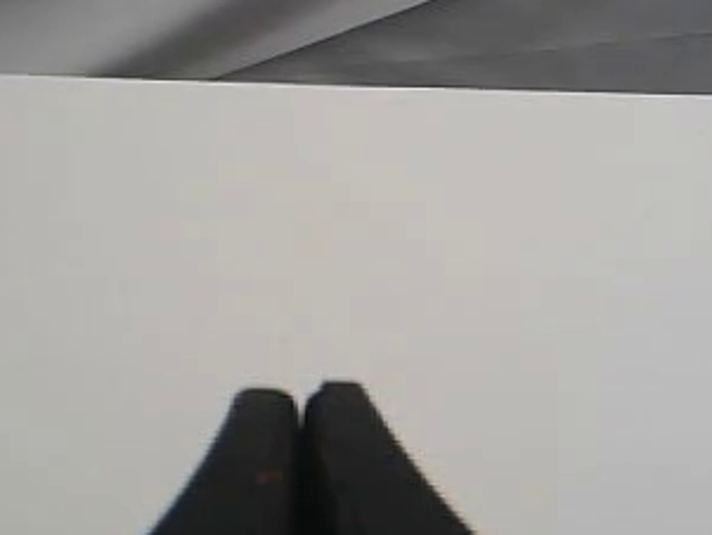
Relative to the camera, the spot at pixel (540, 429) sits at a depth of 434 millimetres.
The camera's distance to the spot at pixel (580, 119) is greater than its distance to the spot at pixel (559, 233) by 104 millimetres.
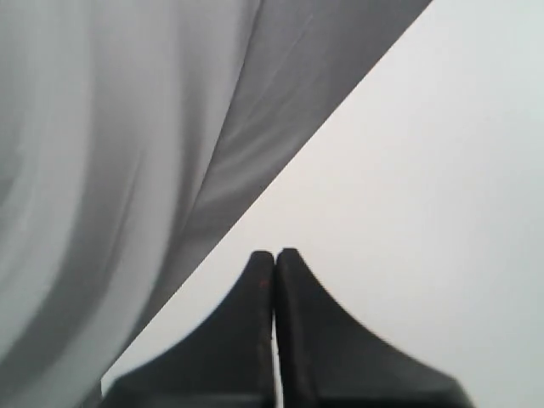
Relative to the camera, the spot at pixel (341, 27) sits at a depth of 1158 millimetres.
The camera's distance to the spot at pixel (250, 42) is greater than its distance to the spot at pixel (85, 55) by 158 millimetres.
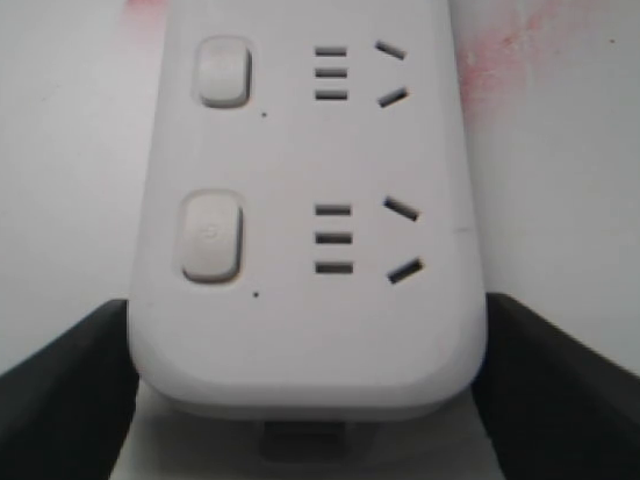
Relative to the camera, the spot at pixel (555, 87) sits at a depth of 164 millimetres.
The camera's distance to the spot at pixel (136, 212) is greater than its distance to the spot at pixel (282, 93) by 29 millimetres.
